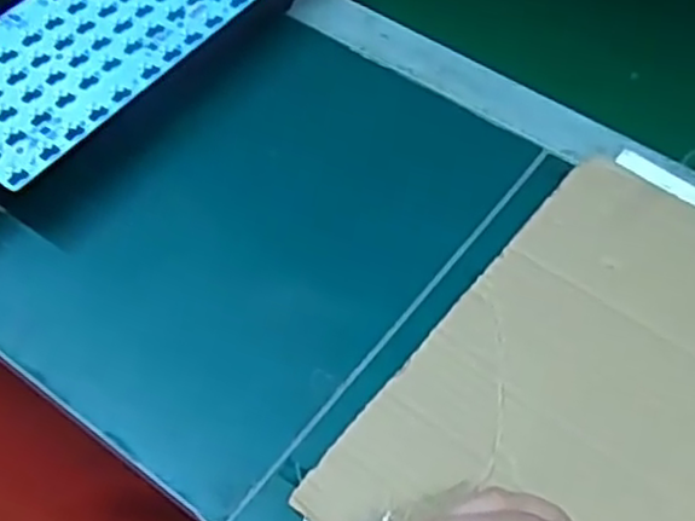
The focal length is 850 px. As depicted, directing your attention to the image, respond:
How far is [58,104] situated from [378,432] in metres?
0.277

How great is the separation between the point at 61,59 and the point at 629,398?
1.287 ft

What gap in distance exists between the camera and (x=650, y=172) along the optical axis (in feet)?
1.680

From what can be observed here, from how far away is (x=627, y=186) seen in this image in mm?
504

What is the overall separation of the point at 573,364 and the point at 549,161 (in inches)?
5.64

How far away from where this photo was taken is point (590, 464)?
0.409 metres

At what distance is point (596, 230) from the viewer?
0.488m

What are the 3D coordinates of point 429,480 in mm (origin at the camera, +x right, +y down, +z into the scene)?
(40, 106, 400)

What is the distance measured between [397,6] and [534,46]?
0.357 feet

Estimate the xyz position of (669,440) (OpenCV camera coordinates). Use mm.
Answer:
(161, 90, 415)

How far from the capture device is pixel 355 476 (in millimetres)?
404

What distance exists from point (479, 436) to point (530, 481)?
0.106ft

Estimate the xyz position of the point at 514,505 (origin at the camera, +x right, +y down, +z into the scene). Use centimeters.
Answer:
(7.3, 10.8, 36.3)

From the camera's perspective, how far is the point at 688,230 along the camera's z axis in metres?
0.483

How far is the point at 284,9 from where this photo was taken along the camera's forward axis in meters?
0.607

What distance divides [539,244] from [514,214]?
27 millimetres

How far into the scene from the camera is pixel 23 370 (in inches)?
17.69

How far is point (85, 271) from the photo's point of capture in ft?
1.618
